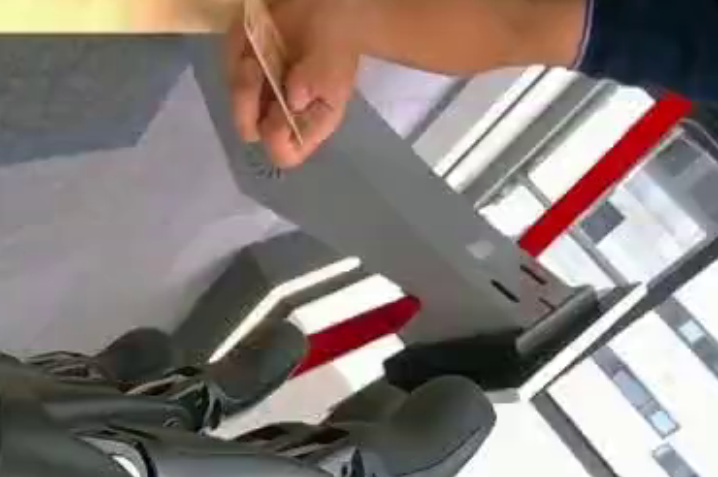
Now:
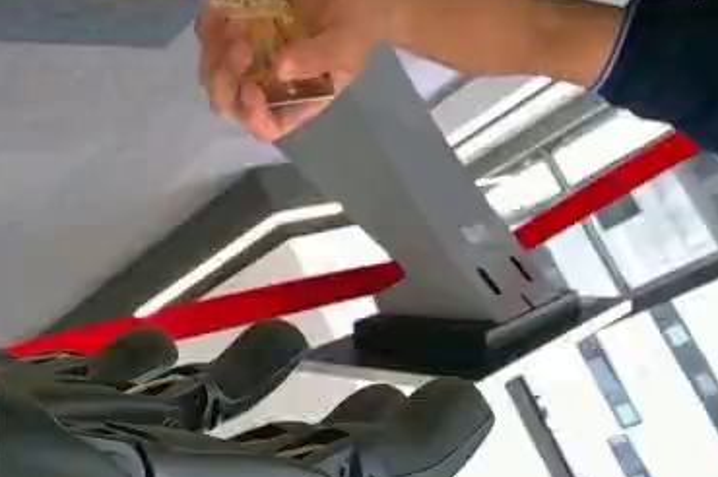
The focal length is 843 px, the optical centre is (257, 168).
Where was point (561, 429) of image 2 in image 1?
[606, 449]
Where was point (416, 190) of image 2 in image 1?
[413, 221]
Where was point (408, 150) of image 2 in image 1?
[398, 183]
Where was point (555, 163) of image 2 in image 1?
[533, 184]
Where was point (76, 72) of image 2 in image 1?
[55, 184]
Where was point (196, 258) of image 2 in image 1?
[205, 351]
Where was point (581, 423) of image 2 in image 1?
[621, 439]
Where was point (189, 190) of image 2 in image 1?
[185, 284]
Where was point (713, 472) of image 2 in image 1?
out of view
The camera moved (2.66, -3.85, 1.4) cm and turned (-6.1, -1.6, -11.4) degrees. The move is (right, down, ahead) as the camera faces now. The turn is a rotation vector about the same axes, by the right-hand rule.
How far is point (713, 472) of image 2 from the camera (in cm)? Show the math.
Same point in image 1: out of view, so can't triangulate
Depth by eye ≈ 366.6 cm
